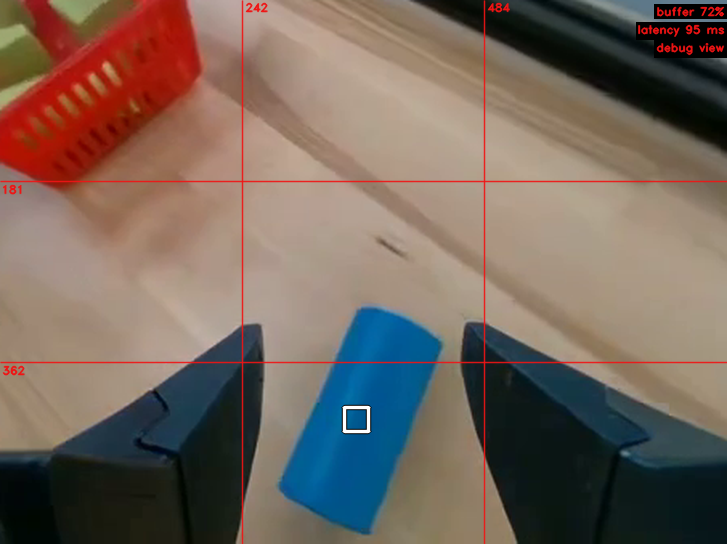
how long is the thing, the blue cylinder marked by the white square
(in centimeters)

6.3 cm

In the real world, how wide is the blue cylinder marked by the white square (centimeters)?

3.1 cm

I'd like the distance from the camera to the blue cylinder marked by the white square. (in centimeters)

15.8 cm

